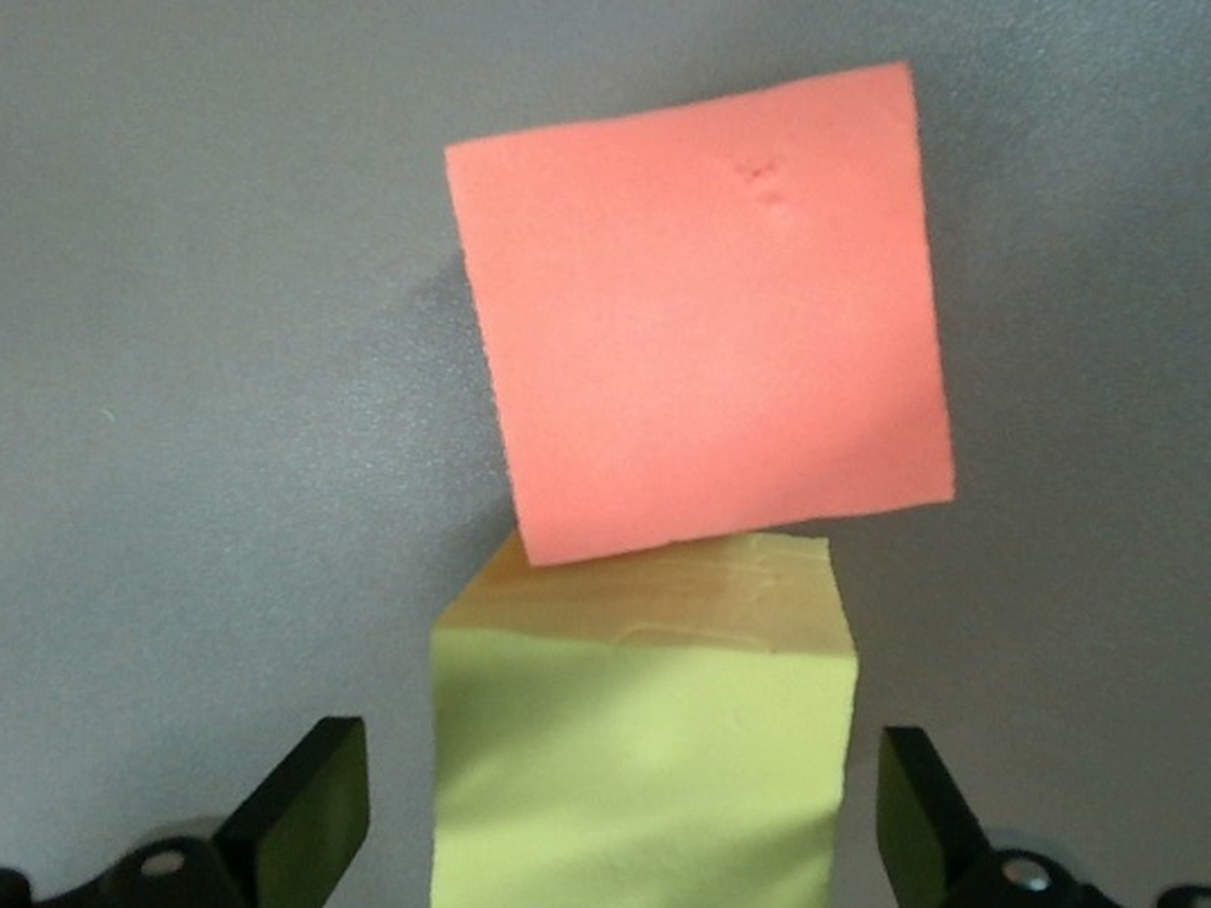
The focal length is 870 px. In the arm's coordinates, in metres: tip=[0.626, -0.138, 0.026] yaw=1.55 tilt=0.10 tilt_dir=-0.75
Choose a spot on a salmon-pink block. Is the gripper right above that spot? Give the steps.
Salmon-pink block: pixel (699, 275)
Spot straight below the gripper: (624, 770)
Gap right in the picture ≈ 0.017 m
Gap up in the picture ≈ 0.091 m
Picture right, in the arm's axes = (cos(yaw), sin(yaw)) = (cos(1.55), sin(1.55)) = (0.021, 1.000)
Picture up, in the arm's axes = (-sin(yaw), cos(yaw)) = (-1.000, 0.021)
Move = gap right × picture right + gap up × picture up = 0.017 × (0.021, 1.000) + 0.091 × (-1.000, 0.021) = (-0.091, 0.019) m
Goal = tip + move = (0.626, -0.138) + (-0.091, 0.019) = (0.535, -0.119) m
Distance to move = √((-0.091)² + 0.019²) = 0.093 m
Lined up (within 0.02 m)? 0.093 ≥ 0.02, so no
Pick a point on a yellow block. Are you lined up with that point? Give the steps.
Yellow block: pixel (643, 711)
Spot straight below the gripper: (624, 770)
Gap right in the picture ≈ 0.007 m
Gap up in the picture ≈ 0.027 m
Picture right, in the arm's axes = (cos(yaw), sin(yaw)) = (cos(1.55), sin(1.55)) = (0.021, 1.000)
Picture up, in the arm's axes = (-sin(yaw), cos(yaw)) = (-1.000, 0.021)
Move = gap right × picture right + gap up × picture up = 0.007 × (0.021, 1.000) + 0.027 × (-1.000, 0.021) = (-0.027, 0.008) m
Goal = tip + move = (0.626, -0.138) + (-0.027, 0.008) = (0.599, -0.130) m
Distance to move = √((-0.027)² + 0.008²) = 0.028 m
Lined up (within 0.02 m)? 0.028 ≥ 0.02, so no
